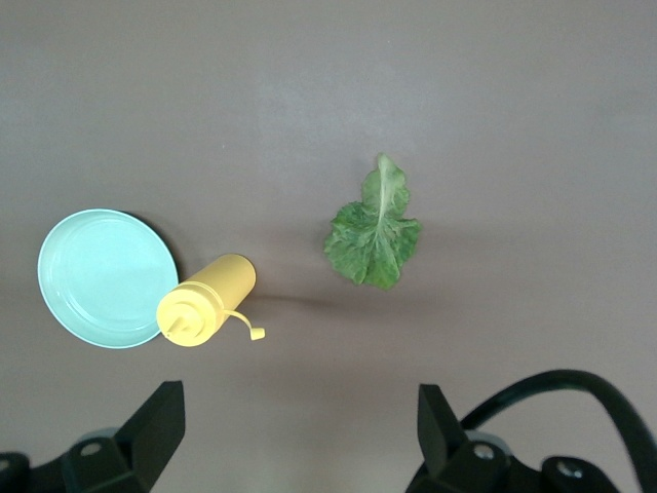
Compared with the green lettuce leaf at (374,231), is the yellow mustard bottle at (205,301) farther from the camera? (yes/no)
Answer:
No.
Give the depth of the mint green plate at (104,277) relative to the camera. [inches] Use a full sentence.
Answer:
The mint green plate at (104,277) lies at roughly 22.2 in from the camera.
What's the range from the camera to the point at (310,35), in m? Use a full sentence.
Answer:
The point at (310,35) is at a depth of 0.487 m.
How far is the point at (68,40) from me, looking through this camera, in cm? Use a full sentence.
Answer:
The estimated depth of the point at (68,40) from the camera is 50.5 cm.
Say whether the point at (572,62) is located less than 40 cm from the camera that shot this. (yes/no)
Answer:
No.
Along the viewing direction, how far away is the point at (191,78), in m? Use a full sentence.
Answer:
Along the camera's viewing axis, the point at (191,78) is 0.505 m out.
